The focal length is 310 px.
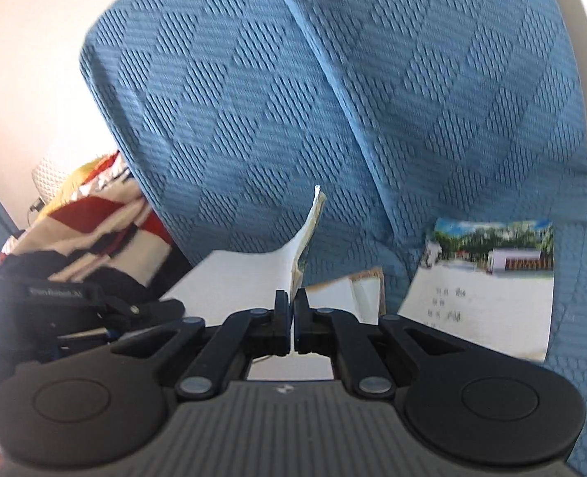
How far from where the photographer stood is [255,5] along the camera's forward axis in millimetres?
290

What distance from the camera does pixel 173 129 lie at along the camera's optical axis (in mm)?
408

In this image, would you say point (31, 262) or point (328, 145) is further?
point (31, 262)

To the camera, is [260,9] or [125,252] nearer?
[260,9]

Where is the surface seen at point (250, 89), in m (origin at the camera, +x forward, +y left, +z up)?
(0.358, 0.055, 0.192)

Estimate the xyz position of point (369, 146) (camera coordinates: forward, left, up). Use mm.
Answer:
(333, -88, 106)

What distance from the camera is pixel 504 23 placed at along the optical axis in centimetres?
23.1

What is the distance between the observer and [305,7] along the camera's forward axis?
0.258 m

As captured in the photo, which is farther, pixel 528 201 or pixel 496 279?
pixel 528 201

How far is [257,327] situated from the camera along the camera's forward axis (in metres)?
0.095

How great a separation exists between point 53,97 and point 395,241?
7.028 feet

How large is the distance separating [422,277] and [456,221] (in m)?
0.111

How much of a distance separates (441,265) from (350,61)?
0.260 m

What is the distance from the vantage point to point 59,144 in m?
1.529

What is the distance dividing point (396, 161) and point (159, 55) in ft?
1.173

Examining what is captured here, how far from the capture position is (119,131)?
41.5 cm

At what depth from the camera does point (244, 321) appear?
9.3cm
